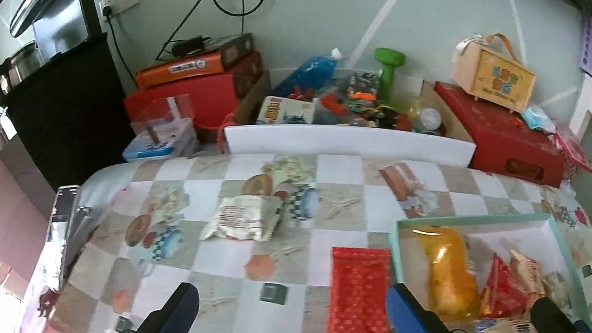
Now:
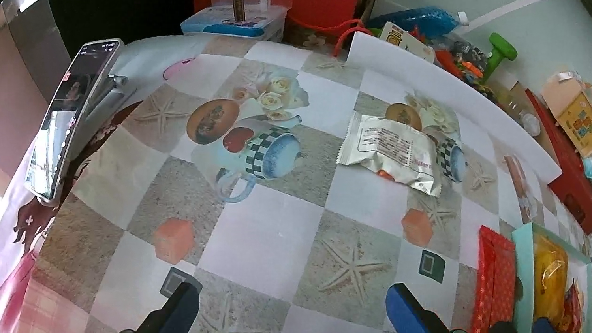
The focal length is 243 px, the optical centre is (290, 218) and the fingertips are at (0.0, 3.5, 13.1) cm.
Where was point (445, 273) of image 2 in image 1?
[289, 297]
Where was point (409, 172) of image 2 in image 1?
[242, 231]
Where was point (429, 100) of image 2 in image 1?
[287, 159]
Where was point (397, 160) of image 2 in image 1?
[232, 226]
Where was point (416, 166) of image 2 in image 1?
[248, 224]
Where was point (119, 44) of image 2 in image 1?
[79, 188]
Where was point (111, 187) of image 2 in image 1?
[89, 277]
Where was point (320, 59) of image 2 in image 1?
[200, 163]
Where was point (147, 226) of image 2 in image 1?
[109, 296]
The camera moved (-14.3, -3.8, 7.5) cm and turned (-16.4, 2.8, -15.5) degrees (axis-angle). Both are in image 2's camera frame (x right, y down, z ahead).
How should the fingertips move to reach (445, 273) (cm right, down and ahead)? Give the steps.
In image 1: (289, 297)
Lens distortion: too large to triangulate
Depth by eye: about 15.7 cm
Right of the camera: about 12.0 cm
Down from the camera: about 4.3 cm
From the fingertips = (right, down, depth) - fingertips = (12.0, 4.3, 15.7) - (0.0, 3.5, 13.1) = (12.0, 0.8, 2.6) cm
Between the fingers? no
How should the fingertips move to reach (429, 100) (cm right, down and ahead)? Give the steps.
In image 1: (287, 159)
Lens distortion: too large to triangulate
Depth by eye: about 22.2 cm
Right of the camera: about 15.9 cm
Down from the camera: about -13.6 cm
From the fingertips = (right, down, depth) - fingertips = (15.9, -13.6, 22.2) - (0.0, 3.5, 13.1) = (15.9, -17.1, 9.1) cm
Between the fingers? no
